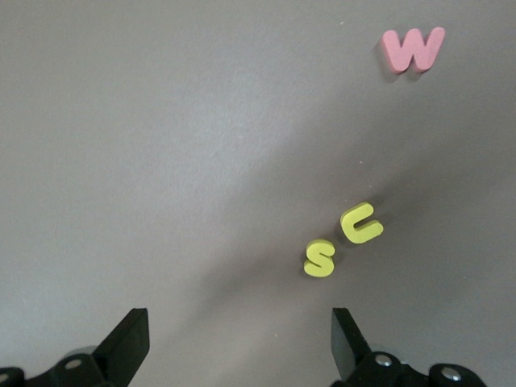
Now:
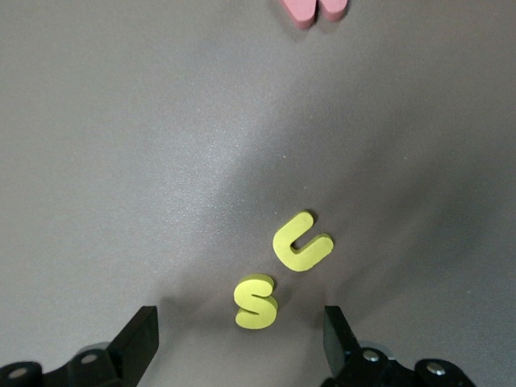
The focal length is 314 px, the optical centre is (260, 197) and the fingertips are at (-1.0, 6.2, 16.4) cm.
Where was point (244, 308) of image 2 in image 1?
[312, 261]
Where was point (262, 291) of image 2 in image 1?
[327, 252]
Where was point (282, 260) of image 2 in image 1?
[345, 233]
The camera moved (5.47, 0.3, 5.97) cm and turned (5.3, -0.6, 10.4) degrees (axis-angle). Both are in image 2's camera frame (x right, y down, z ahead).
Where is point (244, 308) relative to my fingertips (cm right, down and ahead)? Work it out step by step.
Match in image 1: (312, 261)
Lens distortion: small
Without the rotation = (312, 261) rotated by (-5.3, 0.6, -10.4) degrees = (330, 281)
Shift in x = 330 - 244 = 86 px
Pixels from centre = 330 - 260 = 70 px
Depth = (focal length * move right - pixels from centre * move ahead) / shift = (314 * 5.47 - 70 * 5.97) / 86 = (1717.58 - 417.9) / 86 = 1299.68 / 86 = 15.1 cm
Right of the camera = (x - centre x) * depth / focal length = (244 - 260) * 15.1 / 314 = -0.8 cm
Down from the camera = (y - centre y) * depth / focal length = (308 - 197) * 15.1 / 314 = 5.3 cm
Offset = (right, down, depth) - fingertips = (-0.8, 5.3, 15.1) - (-1.0, 6.2, 16.4) = (0.2, -0.9, -1.3) cm
Is that point where the fingertips would close? yes
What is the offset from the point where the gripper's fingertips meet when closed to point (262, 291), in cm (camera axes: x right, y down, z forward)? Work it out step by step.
Match in image 1: (327, 252)
Lens distortion: small
Without the rotation = (327, 252) rotated by (-5.3, 0.6, -10.4) degrees = (343, 269)
Shift in x = 343 - 262 = 81 px
Pixels from centre = 343 - 260 = 83 px
Depth = (focal length * move right - pixels from centre * move ahead) / shift = (314 * 5.47 - 83 * 5.97) / 81 = (1717.58 - 495.51) / 81 = 1222.07 / 81 = 15.1 cm
Right of the camera = (x - centre x) * depth / focal length = (262 - 260) * 15.1 / 314 = 0.1 cm
Down from the camera = (y - centre y) * depth / focal length = (291 - 197) * 15.1 / 314 = 4.5 cm
Offset = (right, down, depth) - fingertips = (0.1, 4.5, 15.1) - (-1.0, 6.2, 16.4) = (1.1, -1.7, -1.3) cm
Is that point where the fingertips would close? maybe
